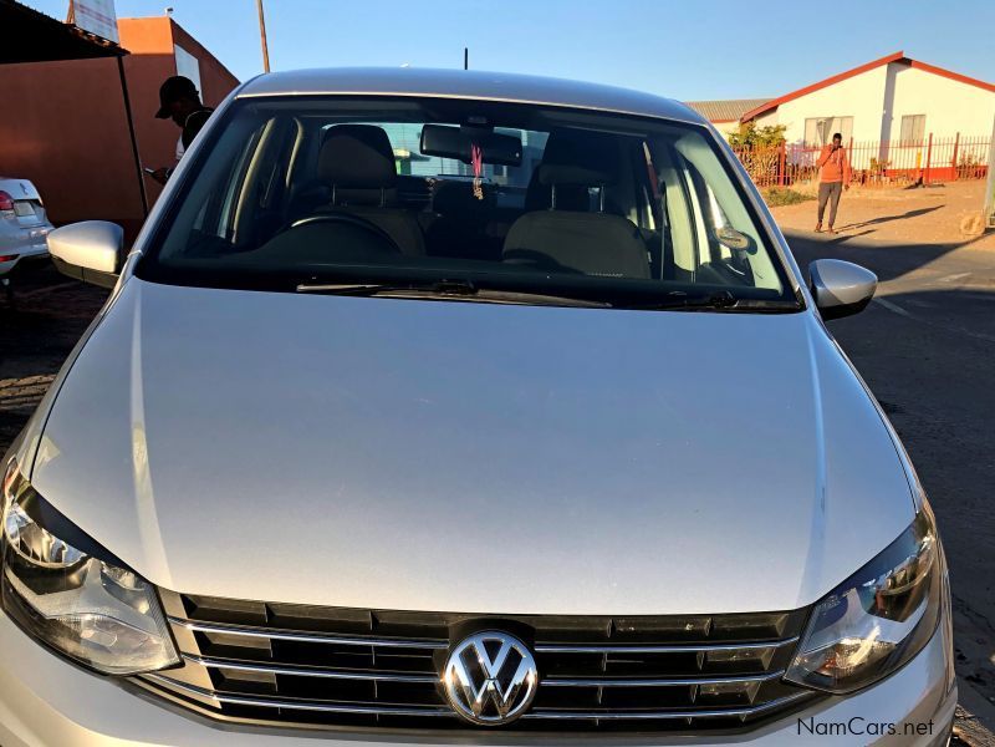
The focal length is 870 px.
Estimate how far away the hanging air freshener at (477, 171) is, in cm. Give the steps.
Endpoints: (476, 143), (478, 200)
Physical span ≈ 20.3 cm
Span in the image = √((478 − 476)² + (200 − 143)²) = 57 px
Distance = focal length × physical span / span in the image = 870 × 20.3 / 57 = 309.8 cm
